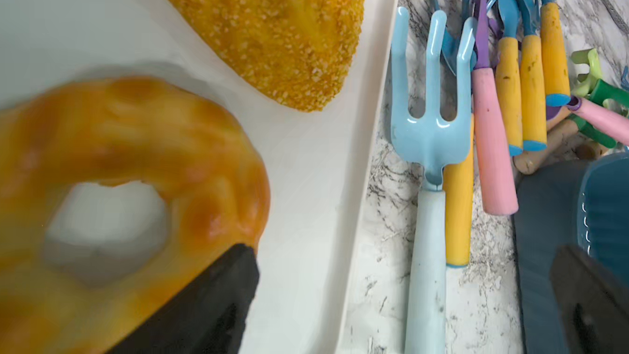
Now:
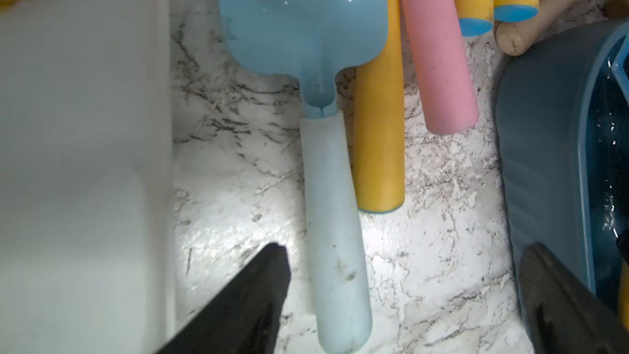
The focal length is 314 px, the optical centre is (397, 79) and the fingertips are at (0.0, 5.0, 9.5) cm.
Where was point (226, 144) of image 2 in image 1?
[373, 202]
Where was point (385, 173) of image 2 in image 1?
[459, 238]
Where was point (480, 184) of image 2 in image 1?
[503, 270]
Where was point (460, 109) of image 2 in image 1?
[506, 199]
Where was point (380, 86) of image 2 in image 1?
[462, 180]
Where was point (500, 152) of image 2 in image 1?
[516, 246]
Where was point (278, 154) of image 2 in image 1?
[396, 216]
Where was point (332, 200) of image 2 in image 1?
[437, 246]
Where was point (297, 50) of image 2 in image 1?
[425, 149]
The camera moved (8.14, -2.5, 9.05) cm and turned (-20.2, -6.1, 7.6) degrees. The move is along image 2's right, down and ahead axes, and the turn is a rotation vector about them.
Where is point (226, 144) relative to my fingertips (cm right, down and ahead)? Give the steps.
In image 1: (373, 202)
Lens distortion: small
Corrected for the turn = (373, 202) rotated by (20.2, 6.1, -7.6) degrees = (415, 85)
Parallax in x = 415 - 226 = 189 px
Pixels from centre = 415 - 397 = 18 px
Depth = (focal length * move right - pixels from centre * move ahead) / parallax = (314 * 8.14 - 18 * 9.05) / 189 = (2555.96 - 162.9) / 189 = 2393.06 / 189 = 12.7 cm
Right of the camera = (x - centre x) * depth / focal length = (226 - 397) * 12.7 / 314 = -6.9 cm
Down from the camera = (y - centre y) * depth / focal length = (144 - 79) * 12.7 / 314 = 2.6 cm
From the fingertips = (right, down, depth) - fingertips = (-6.9, 2.6, 12.7) - (0.0, 5.0, 9.5) = (-6.9, -2.4, 3.2) cm
Is that point where the fingertips would close? no
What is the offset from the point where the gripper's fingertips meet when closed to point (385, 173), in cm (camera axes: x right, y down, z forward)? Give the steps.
In image 1: (459, 238)
Lens distortion: small
Corrected for the turn = (459, 238) rotated by (20.2, 6.1, -7.6) degrees = (499, 108)
Parallax in x = 499 - 385 = 114 px
Pixels from centre = 499 - 397 = 102 px
Depth = (focal length * move right - pixels from centre * move ahead) / parallax = (314 * 8.14 - 102 * 9.05) / 114 = (2555.96 - 923.1) / 114 = 1632.86 / 114 = 14.3 cm
Right of the camera: about -0.6 cm
Down from the camera: about 4.0 cm
From the fingertips = (right, down, depth) - fingertips = (-0.6, 4.0, 14.3) - (0.0, 5.0, 9.5) = (-0.6, -1.0, 4.8) cm
Is that point where the fingertips would close? no
